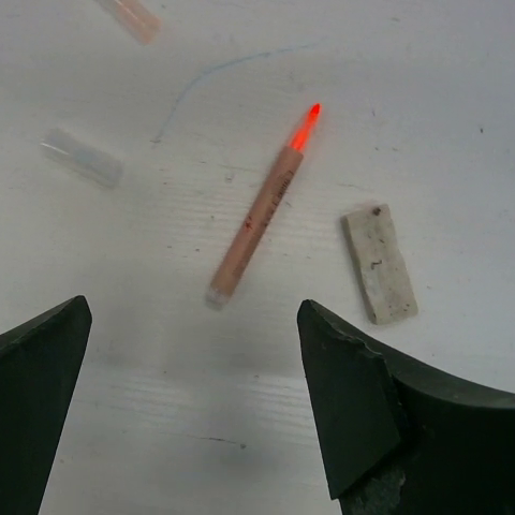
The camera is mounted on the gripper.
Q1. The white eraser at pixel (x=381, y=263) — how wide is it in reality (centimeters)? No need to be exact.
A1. 2 cm

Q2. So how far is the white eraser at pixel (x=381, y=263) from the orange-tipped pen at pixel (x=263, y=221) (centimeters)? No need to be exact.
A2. 6 cm

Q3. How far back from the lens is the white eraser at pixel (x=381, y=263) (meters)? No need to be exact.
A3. 0.19 m

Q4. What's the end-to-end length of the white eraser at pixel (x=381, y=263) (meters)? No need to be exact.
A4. 0.06 m

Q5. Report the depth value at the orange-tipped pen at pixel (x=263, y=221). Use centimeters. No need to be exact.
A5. 20 cm

